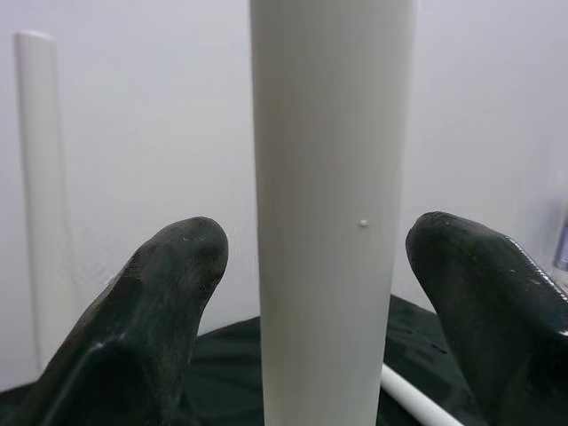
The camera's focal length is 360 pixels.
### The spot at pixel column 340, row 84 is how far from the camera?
0.075m

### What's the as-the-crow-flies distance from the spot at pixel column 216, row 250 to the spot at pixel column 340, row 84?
0.047m

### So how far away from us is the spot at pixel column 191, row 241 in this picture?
0.081m

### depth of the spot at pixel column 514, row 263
0.064m

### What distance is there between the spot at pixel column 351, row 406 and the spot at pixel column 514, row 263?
0.062m

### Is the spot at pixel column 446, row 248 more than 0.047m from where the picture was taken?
yes

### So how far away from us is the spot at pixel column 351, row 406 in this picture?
0.100m

